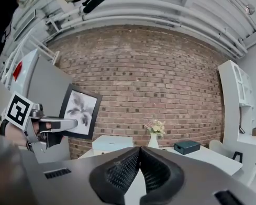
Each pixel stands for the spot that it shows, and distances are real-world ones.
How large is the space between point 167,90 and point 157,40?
84.4 cm

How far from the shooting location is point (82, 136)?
0.806 feet

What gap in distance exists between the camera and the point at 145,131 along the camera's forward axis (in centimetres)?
82.0

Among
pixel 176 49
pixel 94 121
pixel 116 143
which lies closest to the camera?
pixel 94 121

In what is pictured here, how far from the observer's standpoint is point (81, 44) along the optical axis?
110.5cm

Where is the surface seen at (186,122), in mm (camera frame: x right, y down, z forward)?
(711, 247, 789)

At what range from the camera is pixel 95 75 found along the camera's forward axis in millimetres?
973

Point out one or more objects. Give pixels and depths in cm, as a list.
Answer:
- brick wall (144, 78): 91.5 cm

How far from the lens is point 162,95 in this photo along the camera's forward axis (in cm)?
86.6

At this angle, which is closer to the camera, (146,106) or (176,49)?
(146,106)

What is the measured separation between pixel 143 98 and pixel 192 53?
45.23 inches

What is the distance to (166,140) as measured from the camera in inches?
30.79

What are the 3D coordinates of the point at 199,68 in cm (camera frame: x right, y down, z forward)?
(107.9, -55.4, 88.2)

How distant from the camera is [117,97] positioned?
35.54 inches

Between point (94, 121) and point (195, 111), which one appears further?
point (195, 111)

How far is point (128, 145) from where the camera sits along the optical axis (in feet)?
1.932

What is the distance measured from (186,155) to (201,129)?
1.739ft

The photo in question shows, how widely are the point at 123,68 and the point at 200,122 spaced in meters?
1.243
